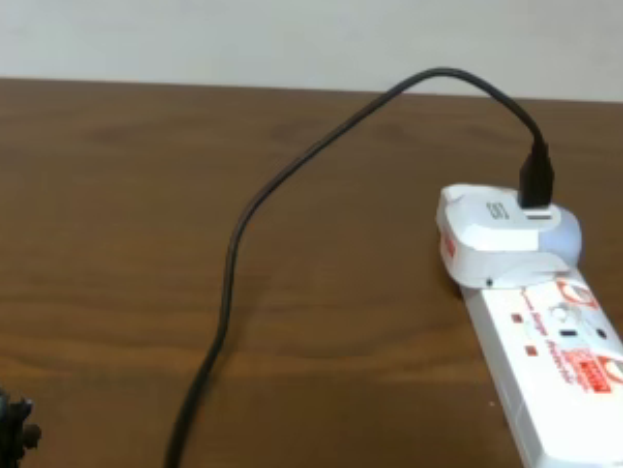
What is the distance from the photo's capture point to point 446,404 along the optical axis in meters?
0.313

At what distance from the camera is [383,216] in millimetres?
442

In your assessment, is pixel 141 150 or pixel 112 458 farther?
pixel 141 150

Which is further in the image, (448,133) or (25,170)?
(448,133)

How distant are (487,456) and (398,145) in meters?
0.287

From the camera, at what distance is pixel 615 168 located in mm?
513

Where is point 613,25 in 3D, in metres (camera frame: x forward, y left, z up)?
(0.582, -0.271, 0.187)

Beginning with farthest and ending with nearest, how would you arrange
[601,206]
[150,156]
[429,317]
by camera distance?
[150,156]
[601,206]
[429,317]

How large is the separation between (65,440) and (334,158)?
0.285m

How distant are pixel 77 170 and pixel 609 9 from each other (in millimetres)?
465

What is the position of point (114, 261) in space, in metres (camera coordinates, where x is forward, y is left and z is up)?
(0.390, 0.112, -0.015)

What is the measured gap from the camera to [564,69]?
60.4 cm

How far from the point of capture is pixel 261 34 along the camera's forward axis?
580 mm

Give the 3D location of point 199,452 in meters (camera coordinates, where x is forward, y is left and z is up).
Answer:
(0.288, 0.046, -0.091)

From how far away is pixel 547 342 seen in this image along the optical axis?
0.312 m

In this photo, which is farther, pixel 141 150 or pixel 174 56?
pixel 174 56

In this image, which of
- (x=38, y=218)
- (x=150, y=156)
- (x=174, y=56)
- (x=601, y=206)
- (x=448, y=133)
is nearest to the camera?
(x=38, y=218)

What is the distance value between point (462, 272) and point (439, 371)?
5.2cm

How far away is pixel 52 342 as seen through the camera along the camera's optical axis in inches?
13.22

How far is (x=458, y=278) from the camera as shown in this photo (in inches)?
13.81

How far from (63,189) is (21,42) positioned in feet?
0.673

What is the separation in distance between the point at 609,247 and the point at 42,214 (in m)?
0.360

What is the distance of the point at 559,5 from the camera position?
1.871ft
